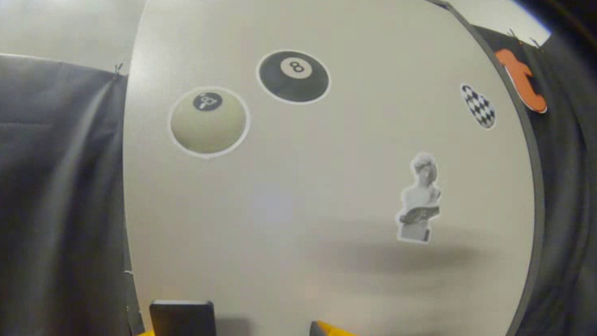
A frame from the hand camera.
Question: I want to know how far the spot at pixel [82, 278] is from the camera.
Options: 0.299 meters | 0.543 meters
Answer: 0.543 meters

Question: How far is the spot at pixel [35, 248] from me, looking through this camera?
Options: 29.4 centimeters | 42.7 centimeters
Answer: 42.7 centimeters

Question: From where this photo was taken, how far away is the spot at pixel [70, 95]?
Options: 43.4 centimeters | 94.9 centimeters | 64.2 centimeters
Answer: 64.2 centimeters

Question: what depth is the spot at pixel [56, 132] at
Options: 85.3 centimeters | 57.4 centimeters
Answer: 57.4 centimeters

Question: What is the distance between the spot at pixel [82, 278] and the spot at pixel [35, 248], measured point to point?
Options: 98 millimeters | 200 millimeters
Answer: 200 millimeters

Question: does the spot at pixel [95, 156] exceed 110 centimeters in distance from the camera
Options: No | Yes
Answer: No

